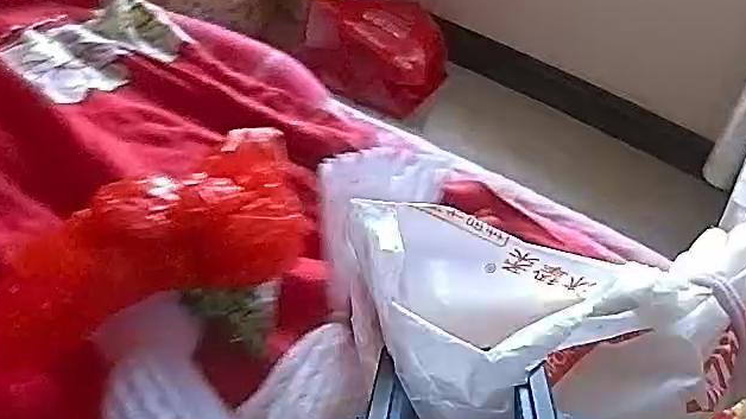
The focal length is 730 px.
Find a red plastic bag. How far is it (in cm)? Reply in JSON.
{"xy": [379, 55], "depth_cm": 152.2}
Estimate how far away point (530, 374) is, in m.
0.115
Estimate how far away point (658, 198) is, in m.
1.524
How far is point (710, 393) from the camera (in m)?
0.135
